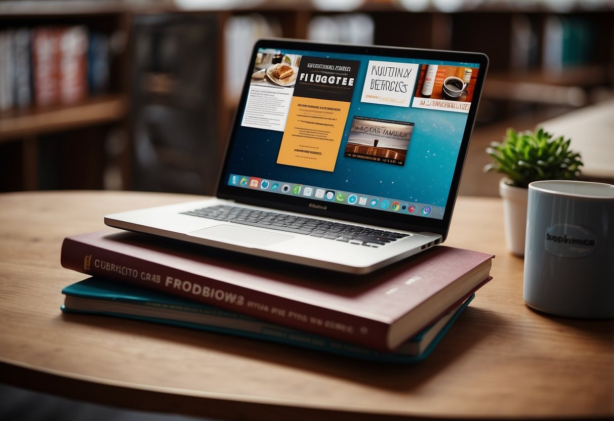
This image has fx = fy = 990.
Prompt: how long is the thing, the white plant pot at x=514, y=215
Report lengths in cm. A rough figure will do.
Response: Maybe 8 cm.

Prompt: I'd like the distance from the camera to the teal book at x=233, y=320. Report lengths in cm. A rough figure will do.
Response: The camera is 84 cm from the teal book at x=233, y=320.

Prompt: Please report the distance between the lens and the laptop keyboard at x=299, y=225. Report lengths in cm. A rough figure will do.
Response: I'd estimate 97 cm.

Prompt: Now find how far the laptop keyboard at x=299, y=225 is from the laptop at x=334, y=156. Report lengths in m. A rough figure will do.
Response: 0.09 m or so.

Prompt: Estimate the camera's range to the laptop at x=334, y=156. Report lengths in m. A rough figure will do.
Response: The laptop at x=334, y=156 sits about 1.02 m away.

